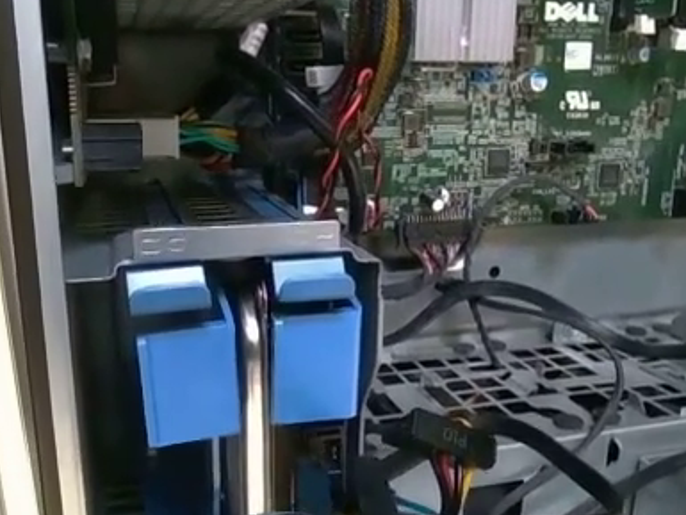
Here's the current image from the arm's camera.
- If the camera had to face away from the motherboard at (644, 111), which way would it rotate, right or left?
- Left
- Would nudging the camera rightward bring the motherboard at (644, 111) closer to the middle of the view?
- Yes
